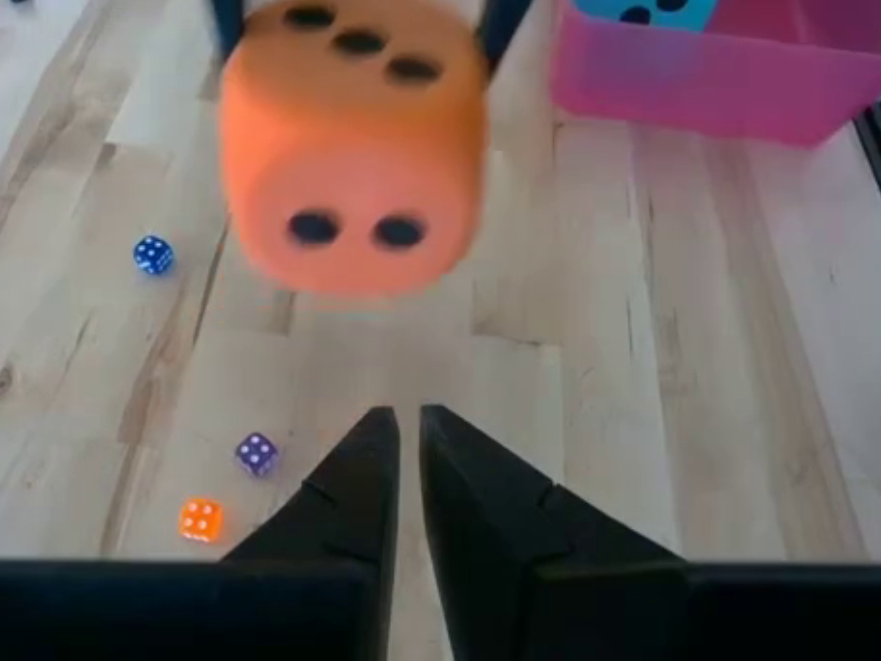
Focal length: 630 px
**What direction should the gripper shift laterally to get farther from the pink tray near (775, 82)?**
Left

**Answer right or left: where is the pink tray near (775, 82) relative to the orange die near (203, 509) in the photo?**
Right

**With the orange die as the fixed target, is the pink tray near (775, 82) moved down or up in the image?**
Down

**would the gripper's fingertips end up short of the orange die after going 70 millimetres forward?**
Yes

